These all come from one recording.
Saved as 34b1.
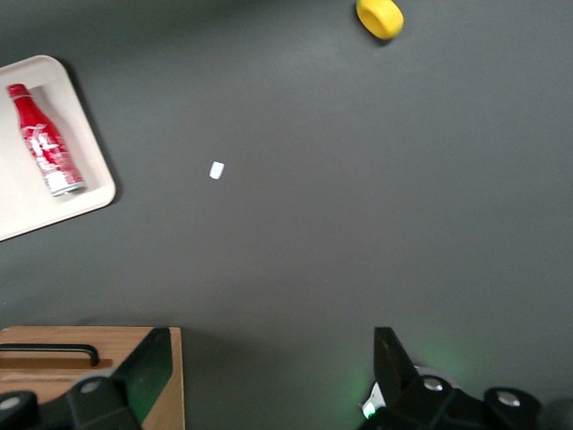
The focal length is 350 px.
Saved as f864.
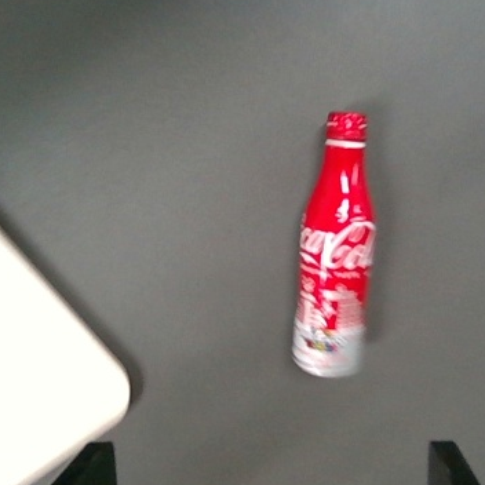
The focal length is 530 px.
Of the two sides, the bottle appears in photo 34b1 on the left.
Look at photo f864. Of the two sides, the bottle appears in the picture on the right.
